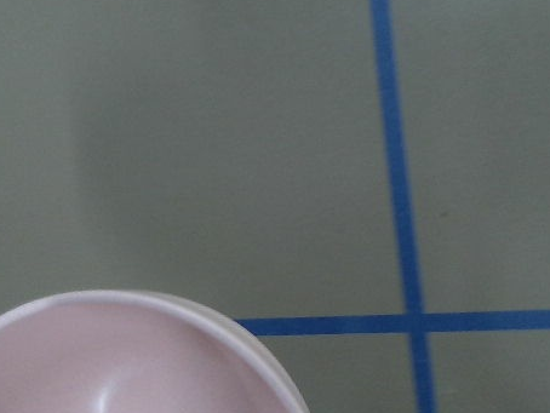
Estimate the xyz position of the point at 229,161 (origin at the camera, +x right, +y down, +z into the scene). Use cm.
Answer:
(-2.6, -2.6, 31.8)

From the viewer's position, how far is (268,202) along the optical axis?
0.315 metres

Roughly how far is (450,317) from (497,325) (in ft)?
0.079

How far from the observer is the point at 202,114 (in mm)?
319

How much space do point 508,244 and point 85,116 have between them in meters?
0.249

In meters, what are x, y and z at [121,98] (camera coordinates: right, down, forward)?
(-0.090, -0.063, 0.328)

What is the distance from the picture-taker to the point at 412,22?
294mm

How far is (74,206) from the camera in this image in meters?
0.336

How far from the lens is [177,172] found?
1.063ft

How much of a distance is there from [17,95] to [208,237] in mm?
149

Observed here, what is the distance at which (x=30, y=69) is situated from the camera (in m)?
0.339

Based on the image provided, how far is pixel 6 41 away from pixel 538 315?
34.4 centimetres

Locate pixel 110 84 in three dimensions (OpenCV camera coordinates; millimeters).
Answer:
(-97, -72, 329)

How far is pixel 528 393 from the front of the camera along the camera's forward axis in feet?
0.960

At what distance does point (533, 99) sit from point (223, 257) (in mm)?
185

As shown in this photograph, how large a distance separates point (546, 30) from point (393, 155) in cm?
9.6

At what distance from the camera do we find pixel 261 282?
0.318 meters

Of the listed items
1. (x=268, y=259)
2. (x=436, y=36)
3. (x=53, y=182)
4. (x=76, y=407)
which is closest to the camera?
(x=76, y=407)

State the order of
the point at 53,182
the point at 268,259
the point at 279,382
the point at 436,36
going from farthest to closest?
the point at 53,182 > the point at 268,259 > the point at 436,36 > the point at 279,382

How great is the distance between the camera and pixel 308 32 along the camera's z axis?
0.304m

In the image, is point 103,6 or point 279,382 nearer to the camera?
point 279,382

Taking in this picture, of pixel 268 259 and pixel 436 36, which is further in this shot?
pixel 268 259

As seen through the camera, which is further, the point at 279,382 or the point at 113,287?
the point at 113,287
